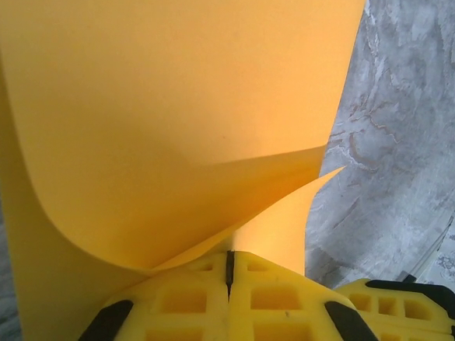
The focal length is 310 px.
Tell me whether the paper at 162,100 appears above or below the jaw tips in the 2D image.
above
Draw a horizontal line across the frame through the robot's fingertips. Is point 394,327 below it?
yes
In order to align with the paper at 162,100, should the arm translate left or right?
left
